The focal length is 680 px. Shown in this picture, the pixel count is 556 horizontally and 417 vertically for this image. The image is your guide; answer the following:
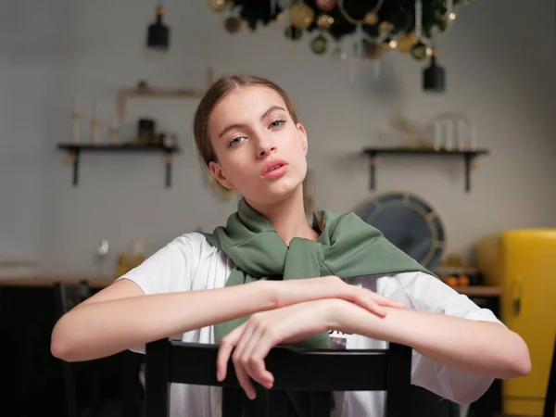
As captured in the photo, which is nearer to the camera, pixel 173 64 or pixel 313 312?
pixel 313 312

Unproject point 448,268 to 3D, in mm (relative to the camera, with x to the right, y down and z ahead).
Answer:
(1057, 369, 4207)

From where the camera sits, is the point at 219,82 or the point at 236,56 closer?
the point at 219,82

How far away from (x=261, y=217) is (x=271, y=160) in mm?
142

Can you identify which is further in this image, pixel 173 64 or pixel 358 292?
pixel 173 64

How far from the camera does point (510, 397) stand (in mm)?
3654

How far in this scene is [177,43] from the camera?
4.50 metres

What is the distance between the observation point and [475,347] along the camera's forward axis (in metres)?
0.96

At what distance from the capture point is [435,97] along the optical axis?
443cm

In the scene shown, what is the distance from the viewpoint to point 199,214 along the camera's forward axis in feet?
14.6

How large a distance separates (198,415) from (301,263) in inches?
14.5

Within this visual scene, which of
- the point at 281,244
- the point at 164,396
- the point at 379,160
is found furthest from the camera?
the point at 379,160

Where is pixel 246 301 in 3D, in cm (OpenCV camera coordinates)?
(-5, 14, 102)

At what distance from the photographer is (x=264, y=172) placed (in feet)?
4.13

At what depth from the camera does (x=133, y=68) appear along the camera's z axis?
4.52m

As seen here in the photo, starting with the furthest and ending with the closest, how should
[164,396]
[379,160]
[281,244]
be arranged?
[379,160]
[281,244]
[164,396]

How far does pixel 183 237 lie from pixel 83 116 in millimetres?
3349

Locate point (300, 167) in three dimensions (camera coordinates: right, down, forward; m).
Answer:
(0.04, -0.08, 1.29)

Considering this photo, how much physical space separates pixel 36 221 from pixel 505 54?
3.26 metres

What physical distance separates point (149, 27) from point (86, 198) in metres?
1.52

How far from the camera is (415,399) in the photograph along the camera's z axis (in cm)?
115

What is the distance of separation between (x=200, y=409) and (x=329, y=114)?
10.8ft

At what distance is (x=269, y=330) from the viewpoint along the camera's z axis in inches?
35.9
